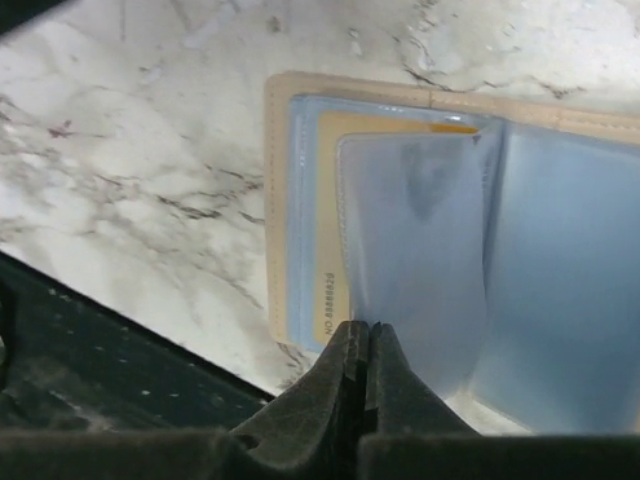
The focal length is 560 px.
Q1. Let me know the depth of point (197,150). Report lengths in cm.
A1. 22.6

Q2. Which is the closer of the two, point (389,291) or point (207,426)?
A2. point (389,291)

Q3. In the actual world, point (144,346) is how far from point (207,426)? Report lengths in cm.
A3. 4.9

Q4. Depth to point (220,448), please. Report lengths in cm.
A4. 3.5

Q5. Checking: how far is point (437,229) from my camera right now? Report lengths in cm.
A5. 14.1

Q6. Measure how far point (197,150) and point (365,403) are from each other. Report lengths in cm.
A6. 15.9

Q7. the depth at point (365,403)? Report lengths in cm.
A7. 9.0

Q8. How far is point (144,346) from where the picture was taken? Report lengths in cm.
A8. 27.6

